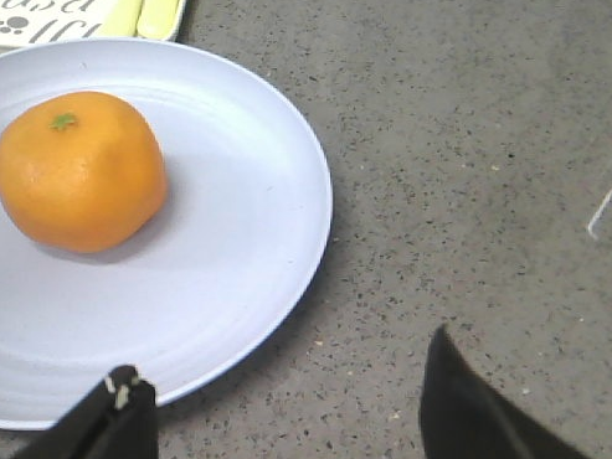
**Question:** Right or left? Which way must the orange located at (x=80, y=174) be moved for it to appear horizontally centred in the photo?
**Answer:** right

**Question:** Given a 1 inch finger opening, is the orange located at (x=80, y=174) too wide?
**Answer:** Yes.

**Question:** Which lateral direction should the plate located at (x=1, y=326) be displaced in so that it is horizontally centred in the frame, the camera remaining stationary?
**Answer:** right

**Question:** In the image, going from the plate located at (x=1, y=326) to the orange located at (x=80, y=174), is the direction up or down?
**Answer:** up

